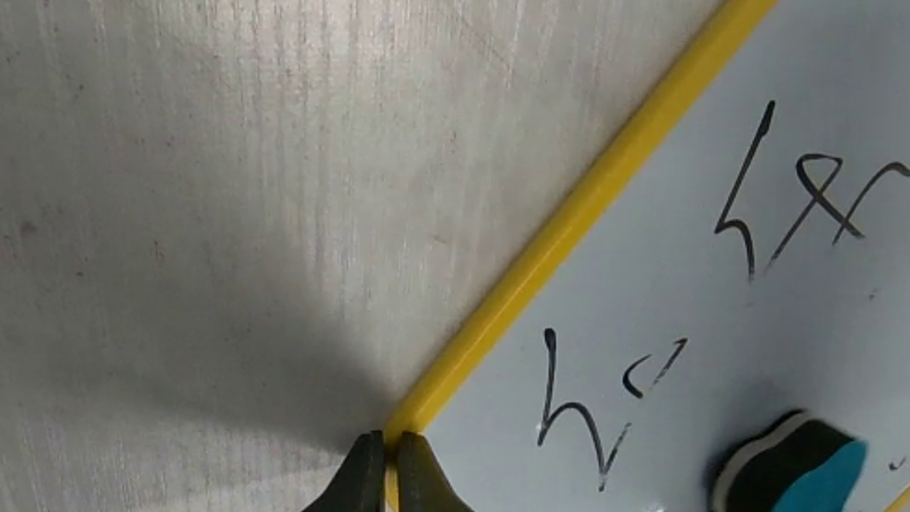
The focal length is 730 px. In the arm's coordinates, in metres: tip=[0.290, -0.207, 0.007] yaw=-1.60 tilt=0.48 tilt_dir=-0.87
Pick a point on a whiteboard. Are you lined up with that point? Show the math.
Whiteboard: at (821, 288)
Going straight down, the gripper lands at: (386, 441)
Error right in the image ≈ 0.116 m
Error up in the image ≈ 0.013 m
Image right, in the arm's axes = (cos(yaw), sin(yaw)) = (cos(-1.60), sin(-1.60)) = (-0.029, -1.000)
Image up, in the arm's axes = (-sin(yaw), cos(yaw)) = (1.000, -0.029)
Move = error right * image right + error up * image up = 0.116 * (-0.029, -1.000) + 0.013 * (1.000, -0.029) = (0.010, -0.116) m
New position = tip + move = (0.290, -0.207) + (0.010, -0.116) = (0.300, -0.323) m
Length of the move = sqrt(0.010^2 + (-0.116)^2) = 0.116 m
Lined up (within 0.02 m)? 0.116 >= 0.02, so no
